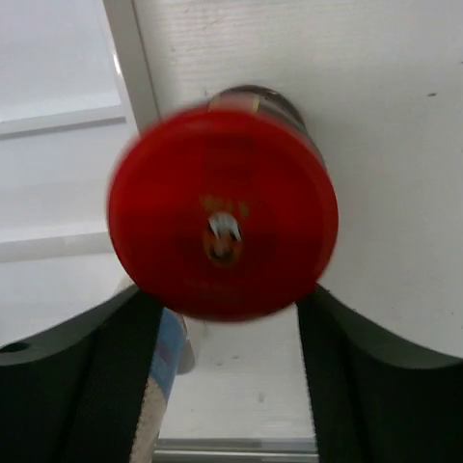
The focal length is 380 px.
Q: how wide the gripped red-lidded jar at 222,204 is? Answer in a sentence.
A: The width across the gripped red-lidded jar at 222,204 works out to 6.4 cm.
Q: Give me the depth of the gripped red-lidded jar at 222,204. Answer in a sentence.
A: The gripped red-lidded jar at 222,204 lies at roughly 10.2 cm from the camera.
